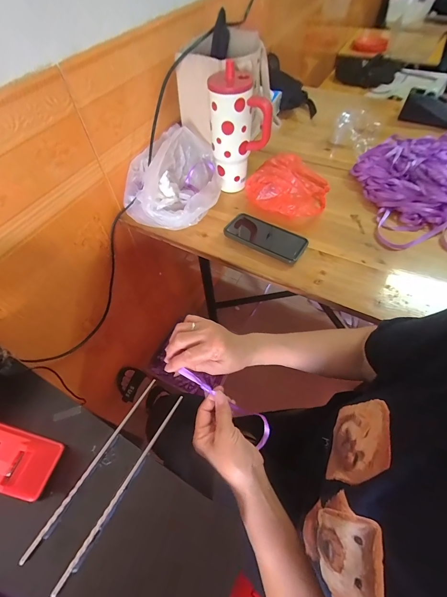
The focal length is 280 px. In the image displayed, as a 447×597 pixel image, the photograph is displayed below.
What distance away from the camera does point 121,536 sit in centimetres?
37.3

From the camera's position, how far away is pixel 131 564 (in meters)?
0.356

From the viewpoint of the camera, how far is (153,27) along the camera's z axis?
58.9cm

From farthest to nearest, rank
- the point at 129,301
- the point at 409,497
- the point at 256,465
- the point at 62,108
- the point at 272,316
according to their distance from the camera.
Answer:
the point at 272,316 > the point at 129,301 > the point at 62,108 > the point at 256,465 > the point at 409,497

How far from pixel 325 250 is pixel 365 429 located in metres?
0.352

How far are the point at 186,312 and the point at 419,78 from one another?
1716 millimetres

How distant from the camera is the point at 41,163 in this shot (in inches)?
18.17

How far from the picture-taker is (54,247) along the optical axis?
1.782 feet

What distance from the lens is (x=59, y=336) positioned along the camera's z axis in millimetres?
625

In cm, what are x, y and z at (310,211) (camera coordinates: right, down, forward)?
(18.1, -18.2, 57.7)

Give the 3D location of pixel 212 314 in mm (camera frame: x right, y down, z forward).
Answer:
(-46, 68, 1177)

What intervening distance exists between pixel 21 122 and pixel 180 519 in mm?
638

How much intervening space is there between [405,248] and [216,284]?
804 millimetres

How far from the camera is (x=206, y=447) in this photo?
35.4 cm

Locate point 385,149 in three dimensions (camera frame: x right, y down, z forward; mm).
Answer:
(373, -341, 637)

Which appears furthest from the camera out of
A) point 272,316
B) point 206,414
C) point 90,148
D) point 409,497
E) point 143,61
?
point 272,316

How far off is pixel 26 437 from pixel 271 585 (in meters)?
0.320

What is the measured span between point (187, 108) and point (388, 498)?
0.772 metres

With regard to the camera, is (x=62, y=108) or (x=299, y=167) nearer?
(x=62, y=108)

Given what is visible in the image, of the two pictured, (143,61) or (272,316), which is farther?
(272,316)

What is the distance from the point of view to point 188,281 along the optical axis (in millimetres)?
989

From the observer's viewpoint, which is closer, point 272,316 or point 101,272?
point 101,272

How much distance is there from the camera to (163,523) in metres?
0.406
